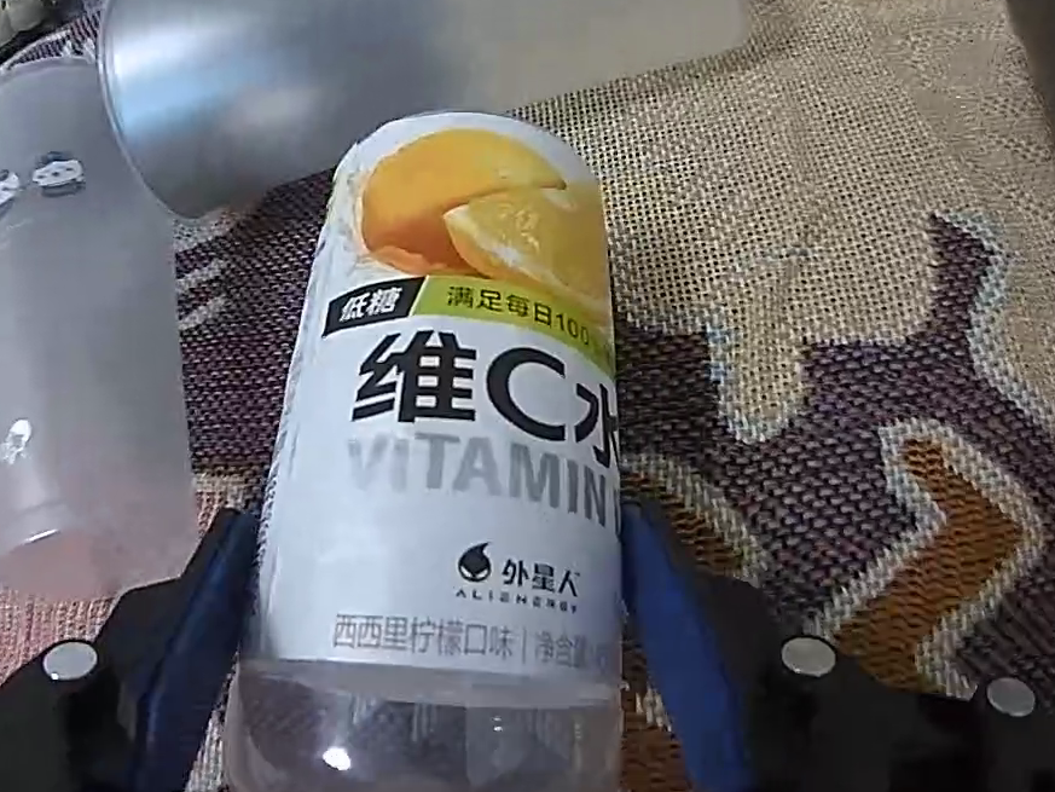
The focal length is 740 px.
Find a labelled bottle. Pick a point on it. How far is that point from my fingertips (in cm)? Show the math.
Where the fingertips would meet: pixel (439, 527), depth: about 12.9 cm
Labelled bottle: pixel (430, 664), depth: about 8.9 cm
Ahead = object depth - fingertip depth = 8.9 - 12.9 = -4.0 cm
Right of the fingertips: about -0.1 cm
Down from the fingertips: about 0.8 cm
Straight-line distance = sqrt(ahead^2 + right^2 + down^2) = sqrt((-4.0)^2 + (-0.1)^2 + 0.8^2) = 4.1 cm
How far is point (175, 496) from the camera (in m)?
0.167
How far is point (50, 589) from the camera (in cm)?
16.2
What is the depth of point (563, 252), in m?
0.127
